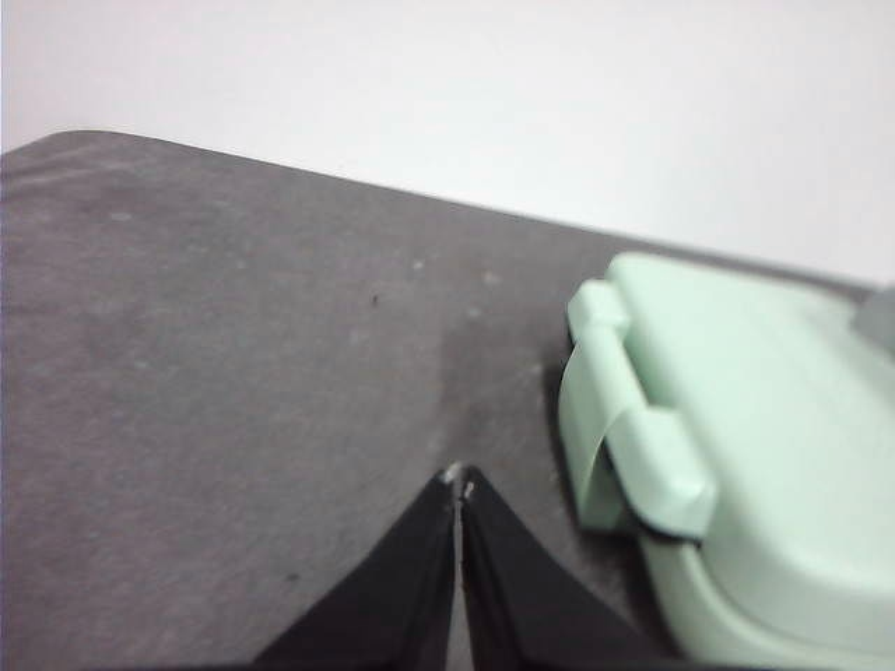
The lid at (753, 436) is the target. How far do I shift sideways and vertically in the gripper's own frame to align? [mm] Move 114 mm to the right and 53 mm down.
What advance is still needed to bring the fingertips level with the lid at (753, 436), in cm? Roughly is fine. Looks like 11 cm.
